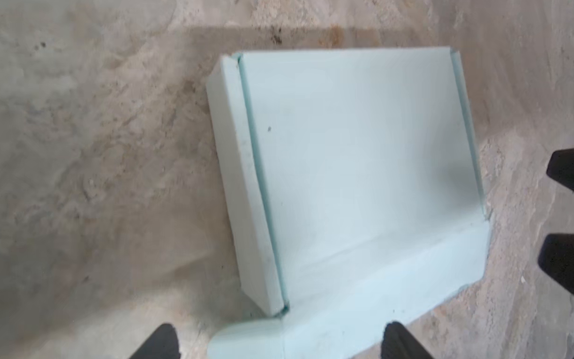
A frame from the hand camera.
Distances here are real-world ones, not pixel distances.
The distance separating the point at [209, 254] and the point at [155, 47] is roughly 99mm.
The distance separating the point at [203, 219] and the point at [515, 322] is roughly 296mm.
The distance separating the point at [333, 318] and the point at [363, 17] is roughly 181mm.
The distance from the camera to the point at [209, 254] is 161mm.
